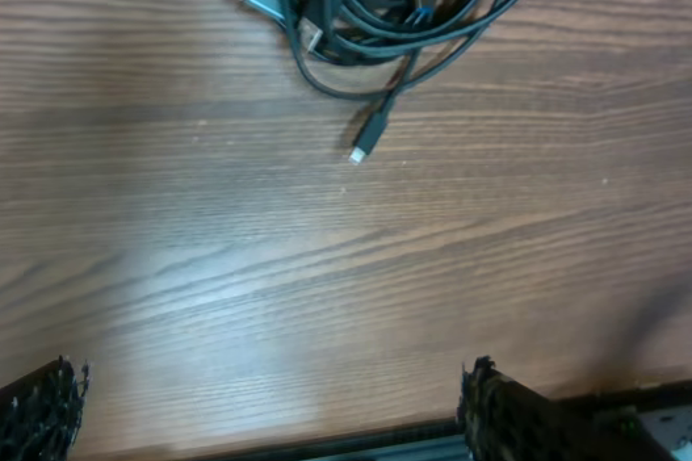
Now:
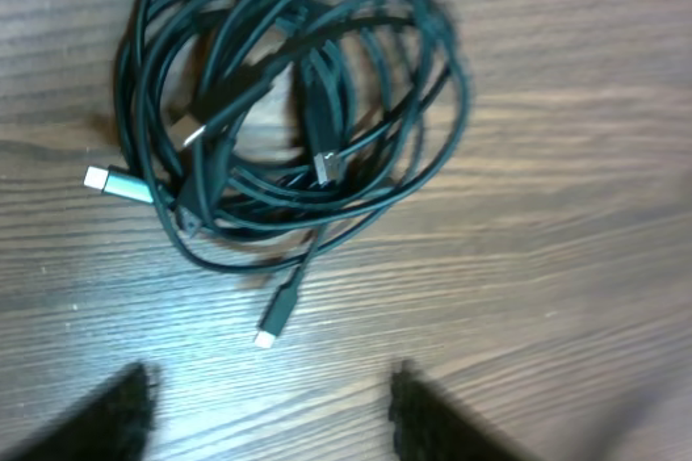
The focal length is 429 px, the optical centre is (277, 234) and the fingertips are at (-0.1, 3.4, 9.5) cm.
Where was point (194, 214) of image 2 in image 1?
[316, 26]
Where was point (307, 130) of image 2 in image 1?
out of view
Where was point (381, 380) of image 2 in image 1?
[445, 227]
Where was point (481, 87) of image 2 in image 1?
out of view
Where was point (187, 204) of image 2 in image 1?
[311, 17]
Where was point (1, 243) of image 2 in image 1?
[152, 58]
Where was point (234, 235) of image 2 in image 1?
[338, 60]
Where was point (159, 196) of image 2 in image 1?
[289, 12]
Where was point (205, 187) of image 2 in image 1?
[330, 0]
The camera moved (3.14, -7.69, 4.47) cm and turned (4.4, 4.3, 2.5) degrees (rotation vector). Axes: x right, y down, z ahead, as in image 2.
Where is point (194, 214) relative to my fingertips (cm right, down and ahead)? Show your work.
Same point in image 1: (316, 26)
Lens distortion: small
With the camera's turn undone = (316, 26) rotated by (-4.4, -4.3, -2.5) degrees = (275, 65)
Disparity in y = 65 - 214 = -149 px
Pixels from centre = 65 - 234 = -169 px
Depth = (focal length * move down - pixels from centre * move ahead) / disparity = (429 * (-7.69) - (-169) * 4.47) / (-149) = (-3299.01 - (-755.43)) / (-149) = -2543.58 / (-149) = 17.1 cm
Right of the camera = (x - centre x) * depth / focal length = (194 - 277) * 17.1 / 429 = -3.3 cm
Down from the camera = (y - centre y) * depth / focal length = (214 - 234) * 17.1 / 429 = -0.8 cm
From the fingertips = (right, down, depth) - fingertips = (-3.3, -0.8, 17.1) - (-0.1, 3.4, 9.5) = (-3.2, -4.2, 7.6) cm
Between the fingers? no
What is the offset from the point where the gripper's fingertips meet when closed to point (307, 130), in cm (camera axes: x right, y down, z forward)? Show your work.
Same point in image 1: out of view, so can't triangulate
Depth by eye: about 18.0 cm
Right of the camera = (x - centre x) * depth / focal length = (307 - 277) * 18.0 / 429 = 1.3 cm
Down from the camera = (y - centre y) * depth / focal length = (130 - 234) * 18.0 / 429 = -4.4 cm
From the fingertips = (right, down, depth) - fingertips = (1.3, -4.4, 18.0) - (-0.1, 3.4, 9.5) = (1.4, -7.8, 8.5) cm
Between the fingers? no
